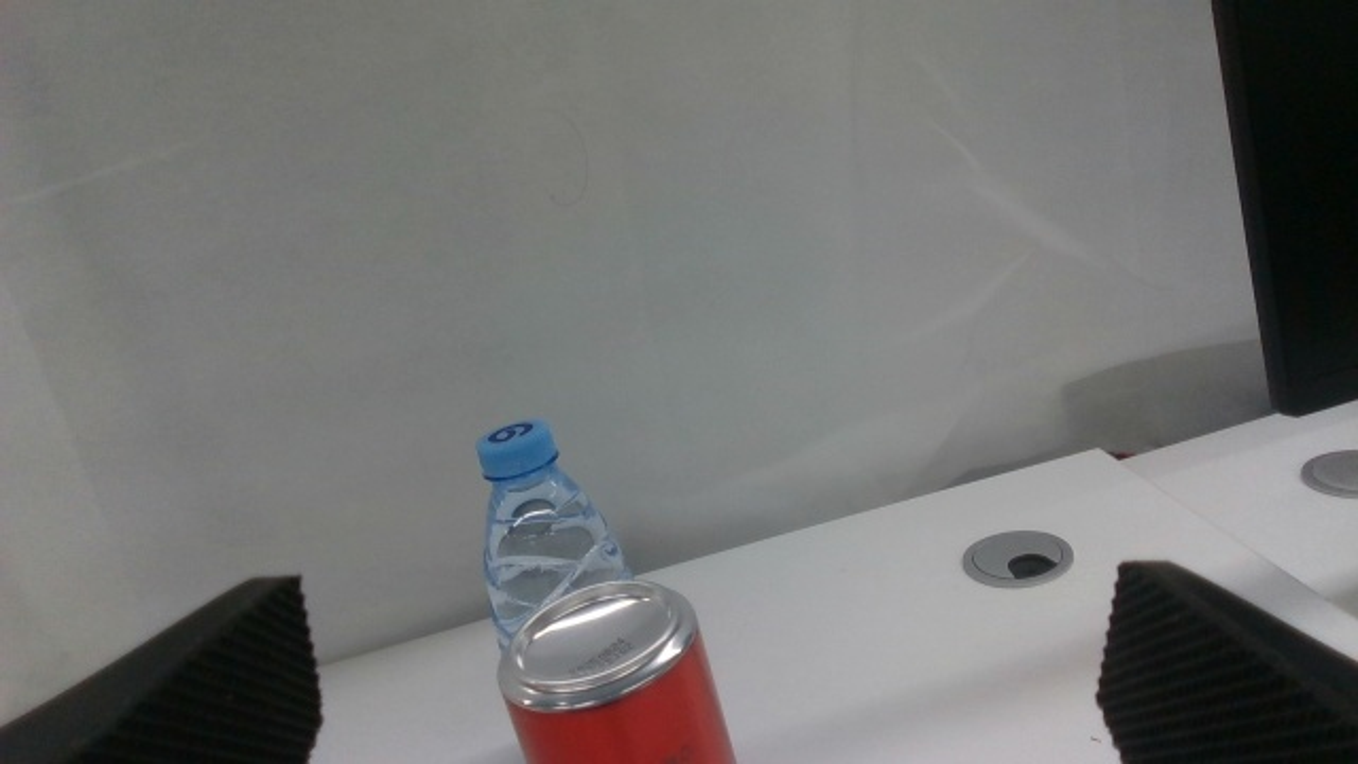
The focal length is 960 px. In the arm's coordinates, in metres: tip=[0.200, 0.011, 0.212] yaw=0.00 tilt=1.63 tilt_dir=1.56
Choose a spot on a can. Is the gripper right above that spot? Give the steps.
Can: pixel (605, 671)
Spot straight below the gripper: below the picture
Error right in the picture ≈ -0.046 m
Error up in the picture ≈ 0.143 m
Picture right, in the arm's axes = (cos(yaw), sin(yaw)) = (cos(0.00), sin(0.00)) = (1.000, 0.000)
Picture up, in the arm's axes = (-sin(yaw), cos(yaw)) = (0.000, 1.000)
Move = error right × picture right + error up × picture up = -0.046 × (1.000, 0.000) + 0.143 × (0.000, 1.000) = (-0.046, 0.143) m
Target = tip + move = (0.200, 0.011) + (-0.046, 0.143) = (0.154, 0.154) m
Length of the move = √((-0.046)² + 0.143²) = 0.150 m
Lined up (within 0.02 m)? 0.150 ≥ 0.02, so no
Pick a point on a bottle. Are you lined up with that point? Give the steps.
Bottle: pixel (554, 552)
Spot straight below the gripper: below the picture
Error right in the picture ≈ -0.080 m
Error up in the picture ≈ 0.262 m
Picture right, in the arm's axes = (cos(yaw), sin(yaw)) = (cos(0.00), sin(0.00)) = (1.000, 0.000)
Picture up, in the arm's axes = (-sin(yaw), cos(yaw)) = (0.000, 1.000)
Move = error right × picture right + error up × picture up = -0.080 × (1.000, 0.000) + 0.262 × (0.000, 1.000) = (-0.080, 0.262) m
Target = tip + move = (0.200, 0.011) + (-0.080, 0.262) = (0.120, 0.273) m
Length of the move = √((-0.080)² + 0.262²) = 0.274 m
Lined up (within 0.02 m)? 0.274 ≥ 0.02, so no
